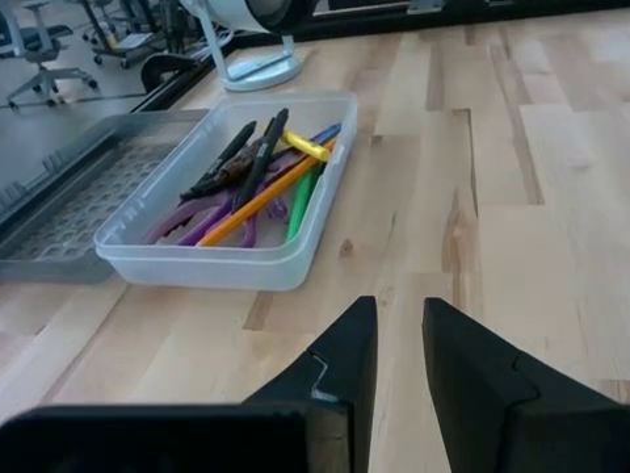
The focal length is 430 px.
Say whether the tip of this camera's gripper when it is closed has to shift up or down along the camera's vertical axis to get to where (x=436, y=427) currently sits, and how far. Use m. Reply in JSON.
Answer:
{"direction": "down", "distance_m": 0.062}

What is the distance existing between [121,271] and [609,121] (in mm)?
384

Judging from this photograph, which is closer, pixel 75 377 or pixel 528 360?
pixel 528 360

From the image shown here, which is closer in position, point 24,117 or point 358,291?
point 358,291

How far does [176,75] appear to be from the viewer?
1.904 ft

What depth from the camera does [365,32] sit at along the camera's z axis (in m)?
0.62

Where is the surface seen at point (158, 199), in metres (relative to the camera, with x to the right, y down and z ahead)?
(-0.111, -0.027, 0.318)

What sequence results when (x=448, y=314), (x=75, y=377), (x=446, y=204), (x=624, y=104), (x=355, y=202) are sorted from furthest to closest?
(x=624, y=104)
(x=355, y=202)
(x=446, y=204)
(x=75, y=377)
(x=448, y=314)

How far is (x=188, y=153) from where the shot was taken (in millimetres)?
354

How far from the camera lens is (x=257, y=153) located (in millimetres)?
343

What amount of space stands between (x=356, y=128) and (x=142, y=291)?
23.2 centimetres

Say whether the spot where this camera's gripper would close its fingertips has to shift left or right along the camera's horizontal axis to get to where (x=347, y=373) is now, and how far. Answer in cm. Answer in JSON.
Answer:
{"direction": "left", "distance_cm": 1.7}

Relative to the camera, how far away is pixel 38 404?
0.772 feet

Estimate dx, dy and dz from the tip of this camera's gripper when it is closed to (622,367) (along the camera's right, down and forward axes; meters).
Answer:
(0.116, 0.039, 0.068)

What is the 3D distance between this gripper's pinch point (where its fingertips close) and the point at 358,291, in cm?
13.9

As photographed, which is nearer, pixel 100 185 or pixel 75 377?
pixel 75 377

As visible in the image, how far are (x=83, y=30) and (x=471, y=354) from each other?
4430mm

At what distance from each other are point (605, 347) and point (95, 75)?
4.15 meters

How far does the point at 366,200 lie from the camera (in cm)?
31.3

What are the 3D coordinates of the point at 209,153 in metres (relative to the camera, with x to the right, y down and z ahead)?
(-0.089, -0.072, 0.377)

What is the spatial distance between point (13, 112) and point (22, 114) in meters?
0.15

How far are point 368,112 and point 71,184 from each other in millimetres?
281

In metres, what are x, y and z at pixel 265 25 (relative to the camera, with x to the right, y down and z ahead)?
(-0.053, -0.231, 0.475)

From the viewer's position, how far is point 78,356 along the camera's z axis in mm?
256

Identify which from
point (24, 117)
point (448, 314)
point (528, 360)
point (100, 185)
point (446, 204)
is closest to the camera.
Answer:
point (528, 360)

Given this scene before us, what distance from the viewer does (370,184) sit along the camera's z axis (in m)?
0.33

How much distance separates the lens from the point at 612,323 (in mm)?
192
